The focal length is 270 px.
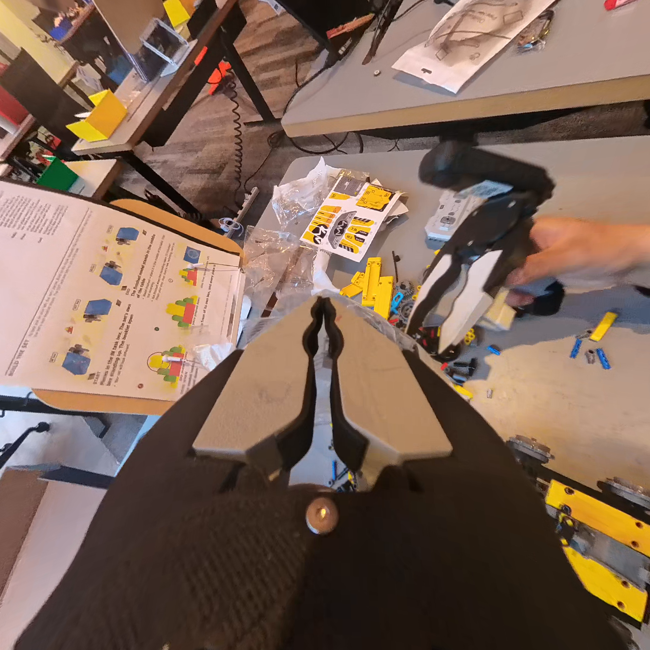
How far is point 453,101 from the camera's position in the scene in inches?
17.61

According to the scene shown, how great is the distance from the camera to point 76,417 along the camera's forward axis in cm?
180.7

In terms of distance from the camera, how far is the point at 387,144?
1.480 m

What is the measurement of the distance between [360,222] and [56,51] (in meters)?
6.661

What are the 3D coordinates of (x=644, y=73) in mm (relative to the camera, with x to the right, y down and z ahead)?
(390, -307, 333)

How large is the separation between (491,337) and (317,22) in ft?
2.506

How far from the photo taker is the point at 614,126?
1.081m

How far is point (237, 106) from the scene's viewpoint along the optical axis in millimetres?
2451

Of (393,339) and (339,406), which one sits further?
(393,339)

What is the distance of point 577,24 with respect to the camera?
15.80 inches

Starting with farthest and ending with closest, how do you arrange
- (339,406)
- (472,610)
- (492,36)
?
1. (492,36)
2. (339,406)
3. (472,610)

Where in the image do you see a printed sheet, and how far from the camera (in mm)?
[115, 299], 393 mm

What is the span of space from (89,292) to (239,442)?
1.454ft

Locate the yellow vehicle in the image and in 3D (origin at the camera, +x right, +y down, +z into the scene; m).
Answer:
[598,527], at (0.242, 0.180, 0.242)

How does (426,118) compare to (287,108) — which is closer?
(426,118)

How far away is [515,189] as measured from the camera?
0.806 feet

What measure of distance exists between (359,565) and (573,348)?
1.327 ft

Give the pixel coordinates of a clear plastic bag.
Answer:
(383, 324)

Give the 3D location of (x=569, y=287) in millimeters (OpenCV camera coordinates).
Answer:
(252, -39, 281)

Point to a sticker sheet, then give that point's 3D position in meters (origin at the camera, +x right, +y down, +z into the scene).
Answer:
(348,218), at (0.041, -0.190, 0.486)

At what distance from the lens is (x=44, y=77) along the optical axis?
2.428 metres
